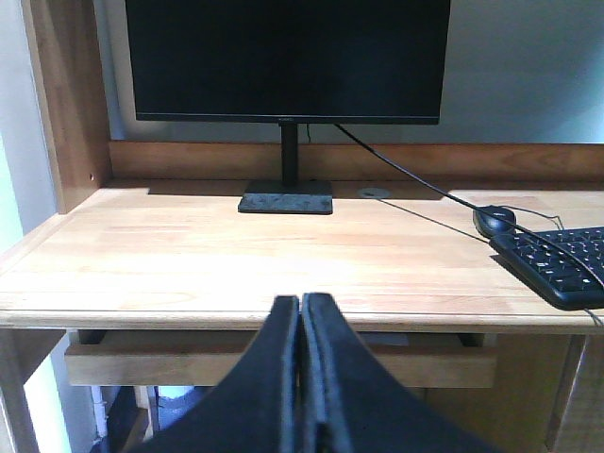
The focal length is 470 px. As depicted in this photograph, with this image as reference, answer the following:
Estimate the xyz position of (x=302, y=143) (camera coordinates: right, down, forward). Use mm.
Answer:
(-3, -144, 1020)

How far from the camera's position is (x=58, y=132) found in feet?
2.625

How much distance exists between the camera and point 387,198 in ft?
3.070

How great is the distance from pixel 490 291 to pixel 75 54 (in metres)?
0.799

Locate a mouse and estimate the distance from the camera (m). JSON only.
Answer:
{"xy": [495, 220], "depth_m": 0.763}

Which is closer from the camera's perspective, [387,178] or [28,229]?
[28,229]

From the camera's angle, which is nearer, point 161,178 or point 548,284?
point 548,284

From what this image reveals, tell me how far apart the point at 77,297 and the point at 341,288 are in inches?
12.93

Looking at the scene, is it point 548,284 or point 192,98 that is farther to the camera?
point 192,98

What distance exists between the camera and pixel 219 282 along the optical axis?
0.619 m

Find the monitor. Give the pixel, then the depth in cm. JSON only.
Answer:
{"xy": [287, 57], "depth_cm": 82.9}

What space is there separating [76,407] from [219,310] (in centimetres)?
70.9

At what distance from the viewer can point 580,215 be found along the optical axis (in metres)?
0.870

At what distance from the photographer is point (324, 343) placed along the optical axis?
0.294 ft

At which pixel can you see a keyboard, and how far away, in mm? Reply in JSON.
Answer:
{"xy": [557, 265], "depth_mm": 617}

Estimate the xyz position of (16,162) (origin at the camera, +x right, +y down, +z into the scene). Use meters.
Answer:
(-0.488, -0.080, 0.799)

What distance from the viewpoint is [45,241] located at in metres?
0.722

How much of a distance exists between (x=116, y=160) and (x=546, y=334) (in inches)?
34.59

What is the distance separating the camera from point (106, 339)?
59.2cm

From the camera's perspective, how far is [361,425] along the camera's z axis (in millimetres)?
64
